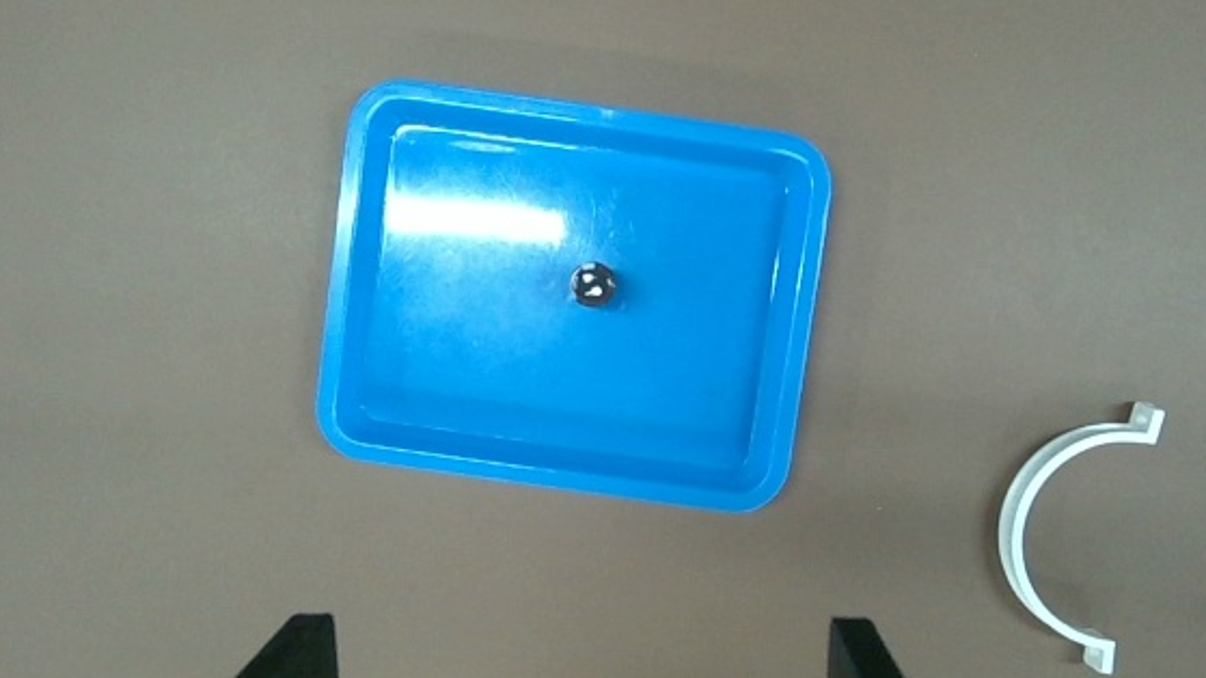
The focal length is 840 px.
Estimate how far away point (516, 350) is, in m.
0.607
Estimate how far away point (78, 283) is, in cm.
60.0
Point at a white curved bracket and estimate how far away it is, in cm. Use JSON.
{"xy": [1142, 430], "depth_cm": 59.4}
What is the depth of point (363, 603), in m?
0.619
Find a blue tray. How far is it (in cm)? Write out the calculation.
Location: (643, 376)
Edges: (334, 263), (810, 330)
Span in pixels = √((810 − 334)² + (330 − 263)²) = 481 px
Real span ≈ 33.4 cm
Distance = focal length × real span / span in pixels = 840 × 33.4 / 481 = 58.3 cm
